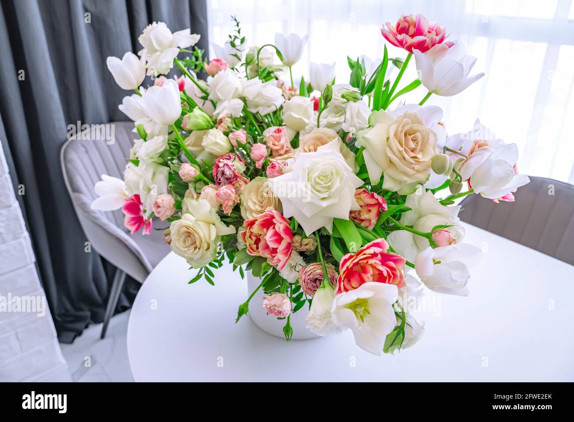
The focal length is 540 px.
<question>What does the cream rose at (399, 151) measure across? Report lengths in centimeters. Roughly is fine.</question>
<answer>10 centimeters</answer>
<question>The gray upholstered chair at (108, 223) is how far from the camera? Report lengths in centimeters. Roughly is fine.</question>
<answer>141 centimeters</answer>
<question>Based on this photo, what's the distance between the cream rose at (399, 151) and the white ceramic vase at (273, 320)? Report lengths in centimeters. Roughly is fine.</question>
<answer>41 centimeters</answer>
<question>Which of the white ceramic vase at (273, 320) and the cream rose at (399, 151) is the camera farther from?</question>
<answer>The white ceramic vase</answer>
